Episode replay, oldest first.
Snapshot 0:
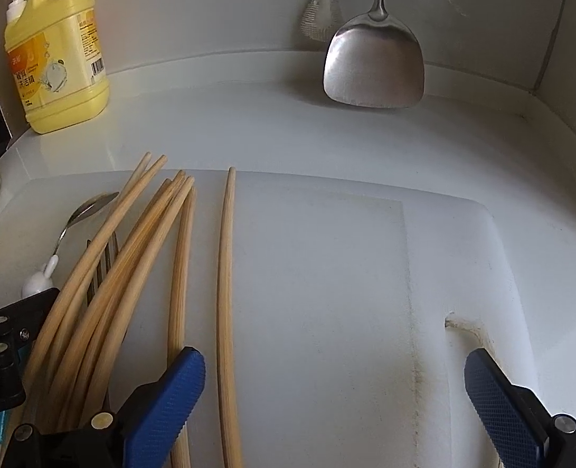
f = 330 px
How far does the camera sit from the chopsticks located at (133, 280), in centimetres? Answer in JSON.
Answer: {"answer_cm": 12.3}
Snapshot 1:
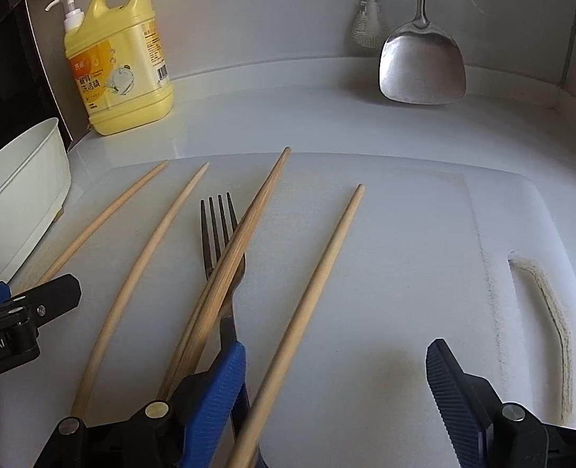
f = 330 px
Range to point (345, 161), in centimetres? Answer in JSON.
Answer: {"answer_cm": 22.7}
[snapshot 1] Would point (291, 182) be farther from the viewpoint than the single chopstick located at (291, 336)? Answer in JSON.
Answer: {"answer": true}
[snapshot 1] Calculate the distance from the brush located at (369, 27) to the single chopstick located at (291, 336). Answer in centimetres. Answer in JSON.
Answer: {"answer_cm": 36.2}
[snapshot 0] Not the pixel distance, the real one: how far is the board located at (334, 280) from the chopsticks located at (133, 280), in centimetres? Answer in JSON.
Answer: {"answer_cm": 8.7}
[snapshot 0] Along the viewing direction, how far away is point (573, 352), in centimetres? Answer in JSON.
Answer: {"answer_cm": 11.3}
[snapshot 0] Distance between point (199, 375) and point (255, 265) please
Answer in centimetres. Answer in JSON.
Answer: {"answer_cm": 5.9}
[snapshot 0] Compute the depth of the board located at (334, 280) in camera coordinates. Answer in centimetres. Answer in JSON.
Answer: {"answer_cm": 14.3}
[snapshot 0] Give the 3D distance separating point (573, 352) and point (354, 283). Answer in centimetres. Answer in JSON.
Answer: {"answer_cm": 12.8}
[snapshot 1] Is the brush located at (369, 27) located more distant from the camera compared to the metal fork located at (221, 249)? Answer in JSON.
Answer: {"answer": true}
